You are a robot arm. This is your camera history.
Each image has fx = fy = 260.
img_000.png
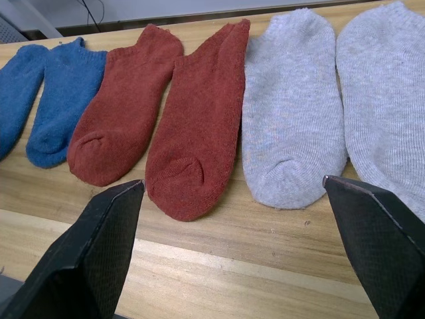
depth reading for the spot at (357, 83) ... 20.0 cm
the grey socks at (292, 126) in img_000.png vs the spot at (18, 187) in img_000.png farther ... the spot at (18, 187) in img_000.png
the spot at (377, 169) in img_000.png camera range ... 16.2 cm
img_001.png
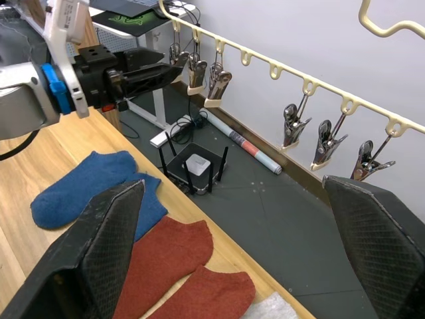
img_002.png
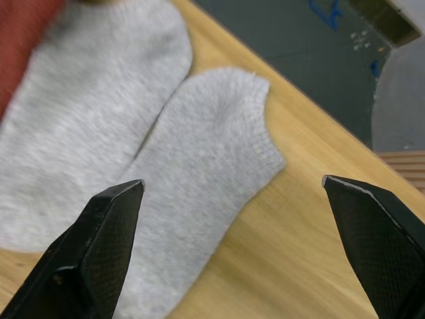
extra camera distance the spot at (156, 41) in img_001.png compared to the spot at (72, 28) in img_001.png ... 89.5 cm
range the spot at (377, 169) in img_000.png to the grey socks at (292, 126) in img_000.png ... 6.4 cm
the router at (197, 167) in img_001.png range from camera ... 118.7 cm
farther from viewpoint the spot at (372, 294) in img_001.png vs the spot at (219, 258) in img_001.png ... the spot at (219, 258) in img_001.png
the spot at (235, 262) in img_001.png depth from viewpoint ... 36.1 cm
